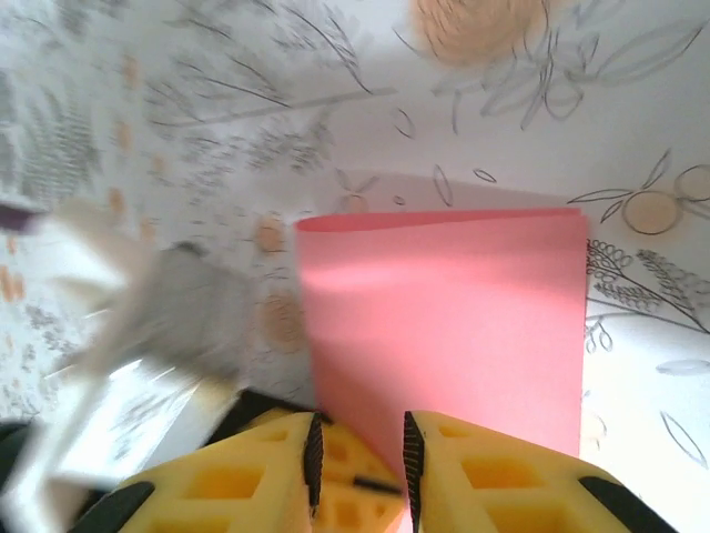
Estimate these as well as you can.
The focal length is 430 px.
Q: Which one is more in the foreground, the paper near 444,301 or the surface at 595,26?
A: the surface at 595,26
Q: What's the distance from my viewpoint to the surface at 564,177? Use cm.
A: ~11.4 centimetres
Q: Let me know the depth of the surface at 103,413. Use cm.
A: ~9.1 centimetres
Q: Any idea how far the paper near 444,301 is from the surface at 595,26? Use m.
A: ~0.083 metres
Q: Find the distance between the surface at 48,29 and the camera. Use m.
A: ~0.287 metres
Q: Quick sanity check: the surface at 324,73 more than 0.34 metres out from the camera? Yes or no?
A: no
